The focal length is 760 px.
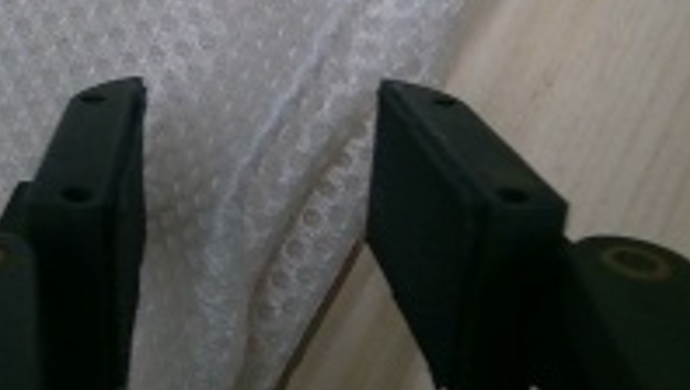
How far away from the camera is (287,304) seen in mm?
106

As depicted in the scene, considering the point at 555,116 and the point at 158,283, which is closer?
the point at 158,283

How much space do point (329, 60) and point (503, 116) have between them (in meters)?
0.033

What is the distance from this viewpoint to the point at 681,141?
12.7cm

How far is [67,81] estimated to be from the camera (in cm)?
10.4

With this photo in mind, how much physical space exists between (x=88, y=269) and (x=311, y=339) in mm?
54

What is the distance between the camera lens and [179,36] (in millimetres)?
104

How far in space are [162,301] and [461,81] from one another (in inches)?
2.22

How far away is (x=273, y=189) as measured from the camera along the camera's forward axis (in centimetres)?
10.2

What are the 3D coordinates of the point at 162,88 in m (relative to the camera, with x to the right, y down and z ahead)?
(-0.026, -0.015, 0.103)

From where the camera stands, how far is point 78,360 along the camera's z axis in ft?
0.244

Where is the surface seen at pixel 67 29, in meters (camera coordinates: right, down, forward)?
(-0.040, -0.024, 0.104)

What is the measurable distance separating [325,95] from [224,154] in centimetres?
1.6

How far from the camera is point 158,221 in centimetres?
10.2

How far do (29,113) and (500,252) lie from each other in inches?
2.69

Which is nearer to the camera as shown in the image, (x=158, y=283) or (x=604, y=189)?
(x=158, y=283)

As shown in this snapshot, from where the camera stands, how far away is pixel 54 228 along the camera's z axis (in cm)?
6.9

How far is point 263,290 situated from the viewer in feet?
0.342

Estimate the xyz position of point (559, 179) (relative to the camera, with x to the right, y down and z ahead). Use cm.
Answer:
(3.2, -0.3, 12.4)
